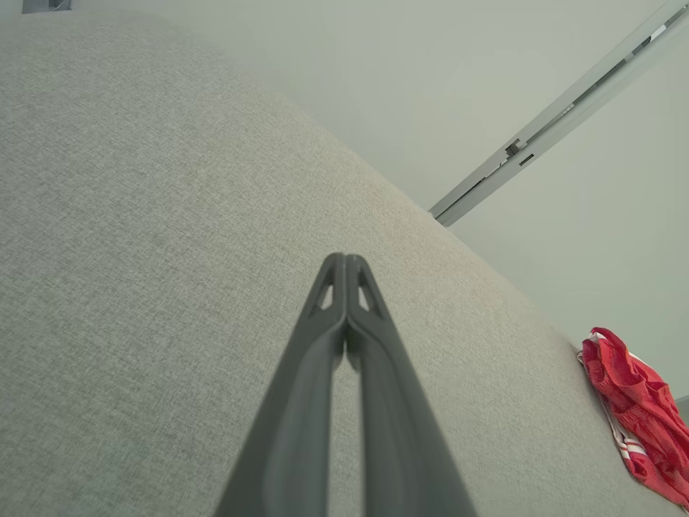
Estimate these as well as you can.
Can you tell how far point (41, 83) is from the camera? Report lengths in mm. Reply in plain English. Point (41, 83) has a depth from the camera of 219 mm.
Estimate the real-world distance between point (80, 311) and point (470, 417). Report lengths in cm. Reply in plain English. The vector from point (80, 311) to point (470, 417) has a length of 28 cm.
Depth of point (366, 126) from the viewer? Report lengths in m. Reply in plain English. The range from the camera to point (366, 126) is 0.81 m.
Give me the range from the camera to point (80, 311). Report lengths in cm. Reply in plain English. The camera sees point (80, 311) at a depth of 16 cm.
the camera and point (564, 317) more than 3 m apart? no
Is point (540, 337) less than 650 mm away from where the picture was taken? yes
